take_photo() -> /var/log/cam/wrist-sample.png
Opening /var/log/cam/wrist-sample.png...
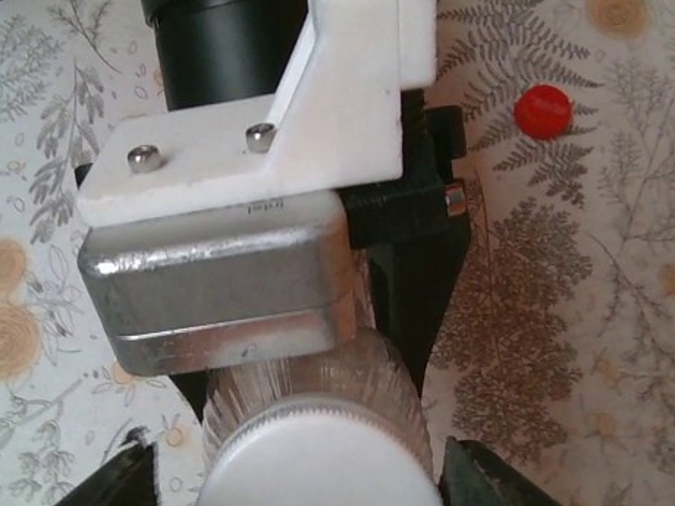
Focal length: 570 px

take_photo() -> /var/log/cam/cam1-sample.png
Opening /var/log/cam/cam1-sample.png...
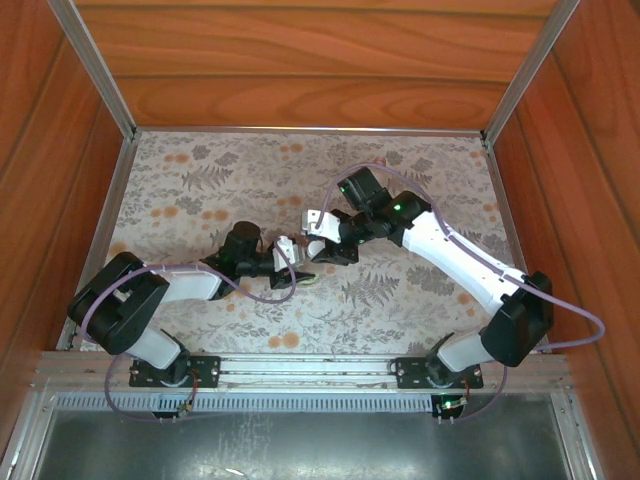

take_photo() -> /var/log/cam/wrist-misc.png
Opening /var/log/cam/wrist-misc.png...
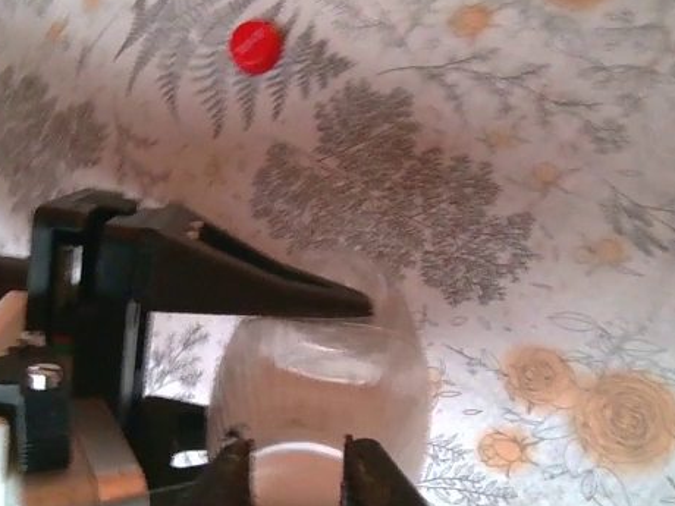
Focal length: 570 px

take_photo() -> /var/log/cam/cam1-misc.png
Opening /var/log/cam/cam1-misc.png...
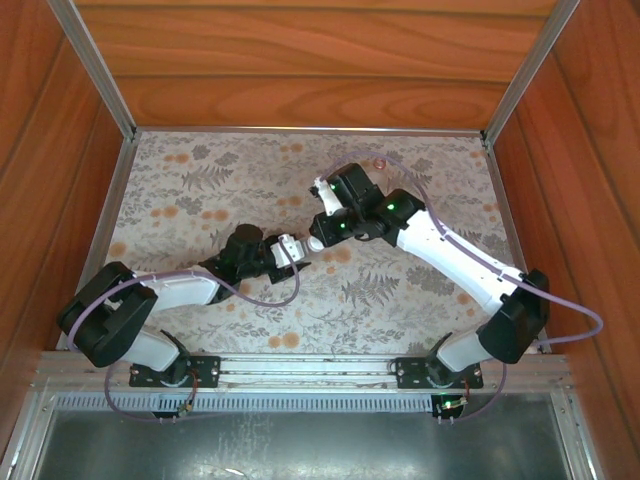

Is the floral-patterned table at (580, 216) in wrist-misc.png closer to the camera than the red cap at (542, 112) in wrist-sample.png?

yes

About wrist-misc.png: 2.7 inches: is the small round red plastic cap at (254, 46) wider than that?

no

